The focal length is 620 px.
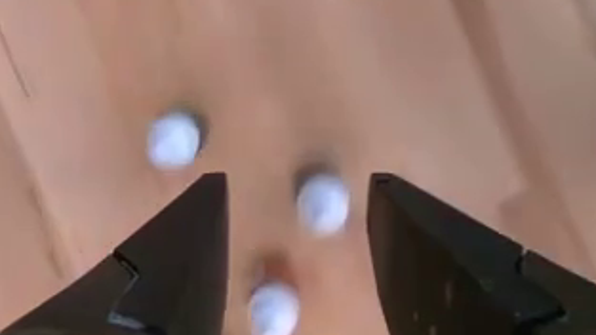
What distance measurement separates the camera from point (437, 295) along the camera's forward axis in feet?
0.286

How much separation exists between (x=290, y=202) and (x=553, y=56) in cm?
11.6

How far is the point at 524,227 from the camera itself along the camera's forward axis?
25.4 centimetres

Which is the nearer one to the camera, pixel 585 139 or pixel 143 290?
pixel 143 290

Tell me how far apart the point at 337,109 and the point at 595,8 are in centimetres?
10.4

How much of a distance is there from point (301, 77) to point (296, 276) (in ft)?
0.261

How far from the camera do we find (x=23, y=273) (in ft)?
0.820

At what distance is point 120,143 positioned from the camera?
0.792 feet

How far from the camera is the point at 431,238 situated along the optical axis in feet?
0.286

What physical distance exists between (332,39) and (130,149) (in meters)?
0.090

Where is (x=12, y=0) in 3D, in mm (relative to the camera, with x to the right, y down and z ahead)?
(-111, -65, 229)

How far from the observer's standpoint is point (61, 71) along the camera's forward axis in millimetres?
235

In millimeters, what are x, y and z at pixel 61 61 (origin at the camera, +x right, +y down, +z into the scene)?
(-92, -41, 234)

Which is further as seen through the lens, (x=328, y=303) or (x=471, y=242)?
(x=328, y=303)

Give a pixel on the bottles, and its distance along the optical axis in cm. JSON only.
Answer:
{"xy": [320, 204], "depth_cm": 20.9}

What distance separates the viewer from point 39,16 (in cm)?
23.1

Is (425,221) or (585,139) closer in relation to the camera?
(425,221)

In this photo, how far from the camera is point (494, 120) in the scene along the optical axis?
0.804 feet
